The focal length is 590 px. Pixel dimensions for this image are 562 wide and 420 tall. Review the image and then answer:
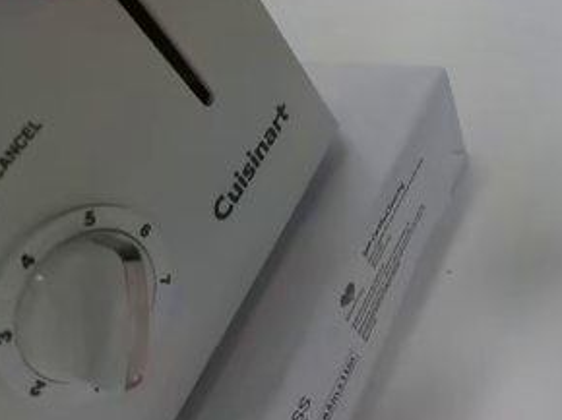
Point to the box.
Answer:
(394, 244)

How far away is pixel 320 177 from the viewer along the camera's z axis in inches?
8.70

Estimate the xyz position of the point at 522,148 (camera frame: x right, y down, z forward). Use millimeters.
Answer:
(108, -28, 264)

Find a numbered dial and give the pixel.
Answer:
[74, 314]

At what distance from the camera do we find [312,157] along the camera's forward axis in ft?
0.677

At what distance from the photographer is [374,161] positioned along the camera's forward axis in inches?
8.42

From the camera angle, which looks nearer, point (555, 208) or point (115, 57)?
point (115, 57)

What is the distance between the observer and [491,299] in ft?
0.759

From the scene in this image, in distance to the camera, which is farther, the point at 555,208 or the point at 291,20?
the point at 291,20

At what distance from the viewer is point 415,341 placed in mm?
234

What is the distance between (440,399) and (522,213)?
8.5 cm

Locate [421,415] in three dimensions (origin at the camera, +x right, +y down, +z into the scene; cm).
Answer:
(5.2, 7.6, 21.9)

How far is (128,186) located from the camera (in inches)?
5.90

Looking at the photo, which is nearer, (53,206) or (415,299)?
(53,206)

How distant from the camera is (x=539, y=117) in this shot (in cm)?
26.9

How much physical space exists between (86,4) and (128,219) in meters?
0.052

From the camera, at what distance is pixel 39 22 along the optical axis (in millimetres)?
127

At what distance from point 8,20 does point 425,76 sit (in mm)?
154

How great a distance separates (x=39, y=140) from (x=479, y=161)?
19.9 cm
